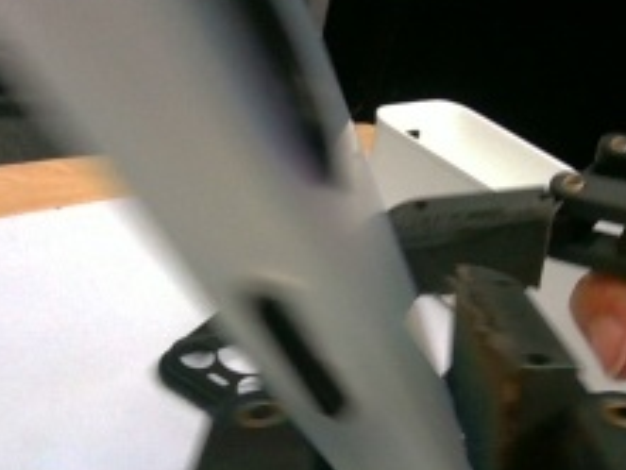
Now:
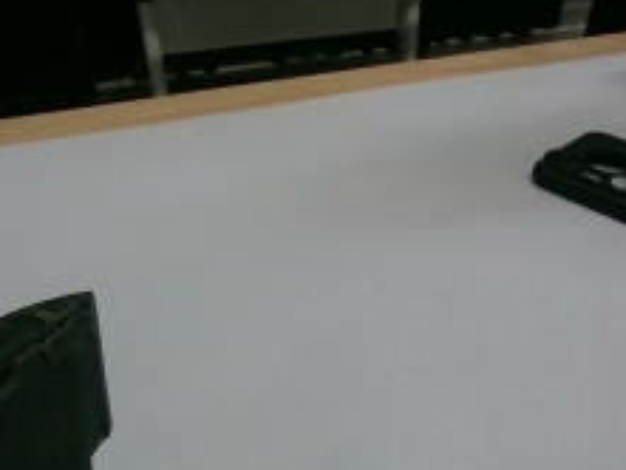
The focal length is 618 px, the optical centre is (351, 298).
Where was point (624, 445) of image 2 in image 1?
out of view
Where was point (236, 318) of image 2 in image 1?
out of view
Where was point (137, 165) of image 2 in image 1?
out of view
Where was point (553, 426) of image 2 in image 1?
out of view
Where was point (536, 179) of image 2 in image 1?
[160, 377]
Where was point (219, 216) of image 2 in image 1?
out of view
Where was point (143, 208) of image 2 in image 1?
out of view
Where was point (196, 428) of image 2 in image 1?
out of view
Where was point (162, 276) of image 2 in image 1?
out of view
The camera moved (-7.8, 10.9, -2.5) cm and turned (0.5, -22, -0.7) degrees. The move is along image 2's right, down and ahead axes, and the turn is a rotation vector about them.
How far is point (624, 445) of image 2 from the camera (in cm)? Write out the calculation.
Same point in image 1: out of view, so can't triangulate
Estimated depth ≈ 21.0 cm
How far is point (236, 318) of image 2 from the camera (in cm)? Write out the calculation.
Same point in image 1: out of view, so can't triangulate
Estimated depth ≈ 25.6 cm
